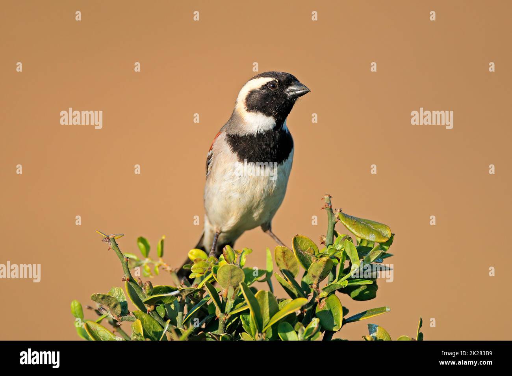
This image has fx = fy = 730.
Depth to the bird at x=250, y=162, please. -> 40.1 centimeters.
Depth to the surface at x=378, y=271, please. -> 27.0 centimeters.
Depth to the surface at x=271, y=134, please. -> 40.0 centimeters.
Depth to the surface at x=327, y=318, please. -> 25.8 centimeters.
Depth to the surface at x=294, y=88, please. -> 39.7 centimeters.
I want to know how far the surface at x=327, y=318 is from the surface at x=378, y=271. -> 2.8 centimeters.
